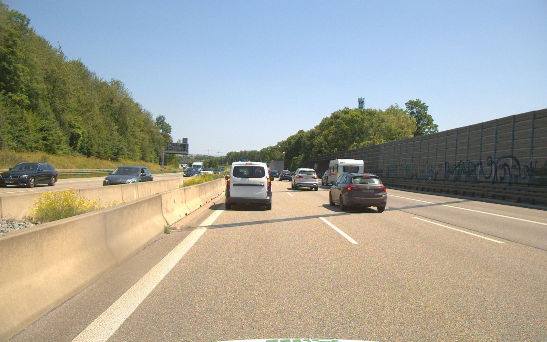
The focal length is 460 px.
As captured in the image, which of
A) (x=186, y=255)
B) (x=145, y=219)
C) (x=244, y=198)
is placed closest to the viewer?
(x=186, y=255)

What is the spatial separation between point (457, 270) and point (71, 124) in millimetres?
76345

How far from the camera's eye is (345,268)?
721cm

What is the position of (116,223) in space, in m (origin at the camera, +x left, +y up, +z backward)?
(2.62, -0.85, -7.45)

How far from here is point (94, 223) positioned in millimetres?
6473

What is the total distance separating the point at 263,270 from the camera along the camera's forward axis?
7.00 meters

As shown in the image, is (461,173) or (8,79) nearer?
(461,173)

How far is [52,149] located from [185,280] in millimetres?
65428

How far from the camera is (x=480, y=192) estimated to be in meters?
31.9

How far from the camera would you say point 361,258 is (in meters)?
8.14

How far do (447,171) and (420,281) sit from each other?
33.5 m

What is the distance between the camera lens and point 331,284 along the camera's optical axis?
6.24 metres

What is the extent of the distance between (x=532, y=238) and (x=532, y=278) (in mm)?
4783

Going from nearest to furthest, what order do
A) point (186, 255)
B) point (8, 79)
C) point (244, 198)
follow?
1. point (186, 255)
2. point (244, 198)
3. point (8, 79)

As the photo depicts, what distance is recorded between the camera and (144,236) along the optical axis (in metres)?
8.89

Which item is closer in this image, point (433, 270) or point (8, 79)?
point (433, 270)

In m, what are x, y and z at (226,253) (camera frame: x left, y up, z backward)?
(0.95, -1.48, -8.37)

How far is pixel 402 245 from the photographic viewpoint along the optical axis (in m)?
9.62

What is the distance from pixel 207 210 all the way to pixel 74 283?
11583 mm

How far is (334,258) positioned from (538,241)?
18.2 ft

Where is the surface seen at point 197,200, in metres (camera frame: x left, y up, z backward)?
(3.02, -1.15, -17.29)

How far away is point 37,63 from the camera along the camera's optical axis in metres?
62.3
